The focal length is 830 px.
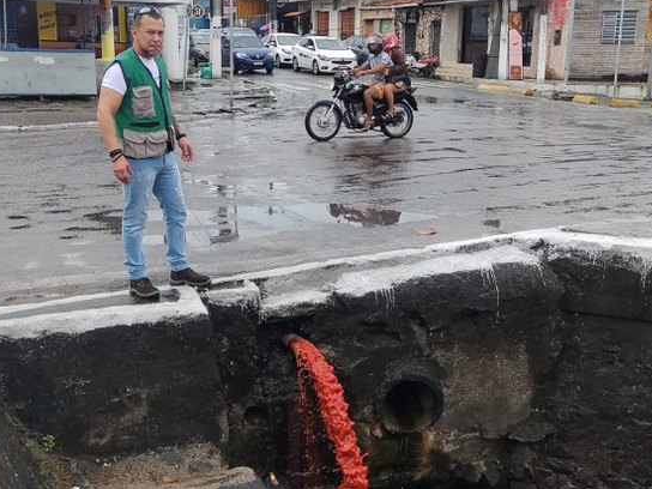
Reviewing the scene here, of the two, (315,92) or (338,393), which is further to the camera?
(315,92)

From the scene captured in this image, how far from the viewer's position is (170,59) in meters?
24.9

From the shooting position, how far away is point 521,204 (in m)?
8.56

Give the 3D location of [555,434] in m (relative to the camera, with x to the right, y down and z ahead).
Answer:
(1.68, 1.39, 6.07)

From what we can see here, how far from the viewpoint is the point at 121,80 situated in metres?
4.78

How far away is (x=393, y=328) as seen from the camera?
17.8 feet

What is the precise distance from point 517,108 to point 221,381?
16578 millimetres

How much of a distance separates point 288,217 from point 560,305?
315 centimetres

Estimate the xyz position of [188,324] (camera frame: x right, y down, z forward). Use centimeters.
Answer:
(-77, 45, 462)

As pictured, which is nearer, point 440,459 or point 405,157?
point 440,459

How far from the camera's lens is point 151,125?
4.89m

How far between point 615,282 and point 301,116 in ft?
41.2

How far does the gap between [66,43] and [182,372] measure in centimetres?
2658

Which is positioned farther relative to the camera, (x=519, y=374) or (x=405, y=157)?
(x=405, y=157)

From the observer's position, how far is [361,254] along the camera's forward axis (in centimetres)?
647

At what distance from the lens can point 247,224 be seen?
25.8ft

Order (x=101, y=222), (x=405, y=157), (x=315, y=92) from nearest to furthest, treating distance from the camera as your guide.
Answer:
1. (x=101, y=222)
2. (x=405, y=157)
3. (x=315, y=92)

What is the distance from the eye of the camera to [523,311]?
5.73 metres

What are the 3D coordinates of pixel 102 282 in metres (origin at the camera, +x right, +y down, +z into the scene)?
(-1.57, 0.26, 5.73)

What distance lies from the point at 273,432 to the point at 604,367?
7.93 feet

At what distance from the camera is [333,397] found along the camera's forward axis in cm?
511

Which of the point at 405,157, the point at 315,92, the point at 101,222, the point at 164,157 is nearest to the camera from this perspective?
the point at 164,157

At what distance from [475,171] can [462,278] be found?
535 centimetres
